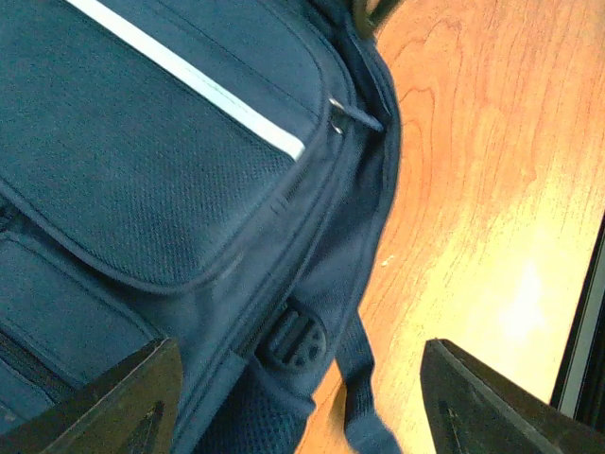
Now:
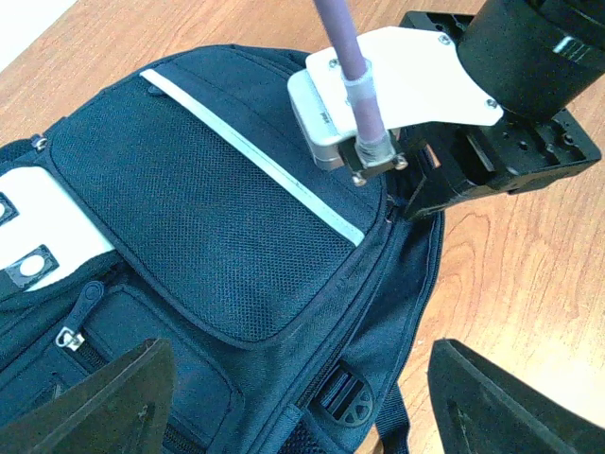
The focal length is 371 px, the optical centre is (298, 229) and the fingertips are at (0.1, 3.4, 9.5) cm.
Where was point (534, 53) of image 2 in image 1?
out of view
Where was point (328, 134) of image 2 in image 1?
out of view
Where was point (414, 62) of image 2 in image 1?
out of view
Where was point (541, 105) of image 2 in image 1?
out of view
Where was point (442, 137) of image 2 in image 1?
out of view
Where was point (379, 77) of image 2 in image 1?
out of view
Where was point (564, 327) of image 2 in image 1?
[523, 192]
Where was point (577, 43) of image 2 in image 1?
out of view
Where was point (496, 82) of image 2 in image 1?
out of view
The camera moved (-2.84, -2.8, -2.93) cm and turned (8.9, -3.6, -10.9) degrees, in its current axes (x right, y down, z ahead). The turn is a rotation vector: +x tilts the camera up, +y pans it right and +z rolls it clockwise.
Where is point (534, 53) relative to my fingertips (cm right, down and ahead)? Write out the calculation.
Same point in image 1: out of view, so can't triangulate
Depth ≈ 14.1 cm
Right of the camera ≈ 9.1 cm
Down from the camera ≈ -6.8 cm
Offset = (right, down, depth) − fingertips = (9.1, -6.8, 14.1) − (0.1, 3.4, 9.5) = (9.0, -10.2, 4.6) cm
Between the fingers? no
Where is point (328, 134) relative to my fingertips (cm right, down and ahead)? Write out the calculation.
Same point in image 1: out of view, so can't triangulate
Depth ≈ 14.8 cm
Right of the camera = (x − centre x) × depth ÷ focal length = (328 − 298) × 14.8 ÷ 371 = 1.2 cm
Down from the camera = (y − centre y) × depth ÷ focal length = (134 − 229) × 14.8 ÷ 371 = -3.8 cm
Offset = (right, down, depth) − fingertips = (1.2, -3.8, 14.8) − (0.1, 3.4, 9.5) = (1.1, -7.2, 5.3) cm
Between the fingers? no
